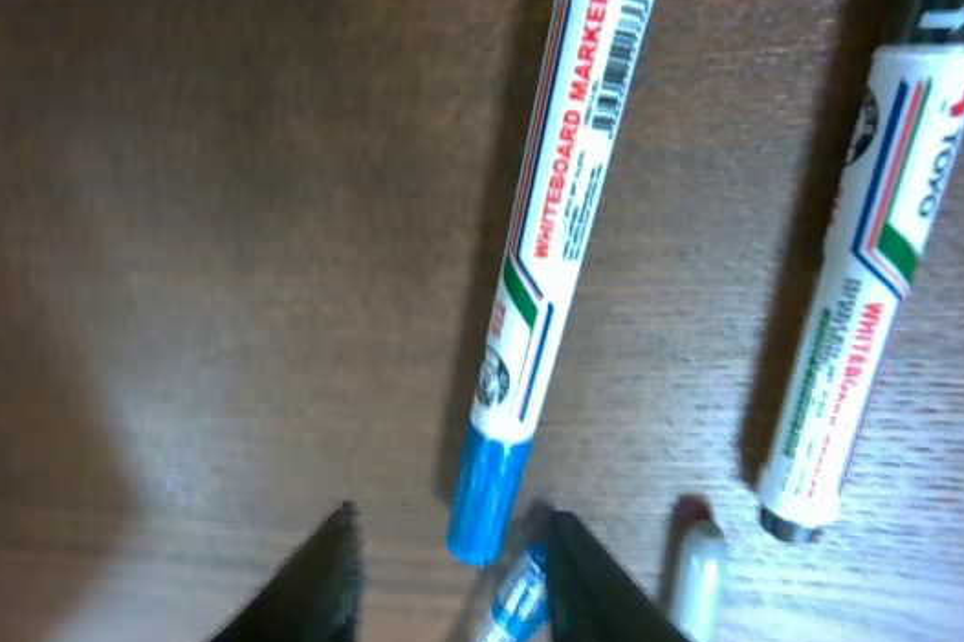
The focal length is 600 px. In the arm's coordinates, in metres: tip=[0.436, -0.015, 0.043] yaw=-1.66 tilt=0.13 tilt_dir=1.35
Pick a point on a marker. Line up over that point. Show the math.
Marker: at (930, 63)
Going straight down, the gripper lands at: (477, 410)
Offset right in the picture ≈ 0.070 m
Offset up in the picture ≈ 0.070 m
Picture right, in the arm's axes = (cos(yaw), sin(yaw)) = (cos(-1.66), sin(-1.66)) = (-0.089, -0.996)
Picture up, in the arm's axes = (-sin(yaw), cos(yaw)) = (0.996, -0.089)
Move = offset right × picture right + offset up × picture up = 0.070 × (-0.089, -0.996) + 0.070 × (0.996, -0.089) = (0.063, -0.076) m
Goal = tip + move = (0.436, -0.015) + (0.063, -0.076) = (0.499, -0.091) m
Length of the move = √(0.063² + (-0.076)²) = 0.099 m
Lined up to begin with (within 0.02 m)? 0.099 ≥ 0.02, so no
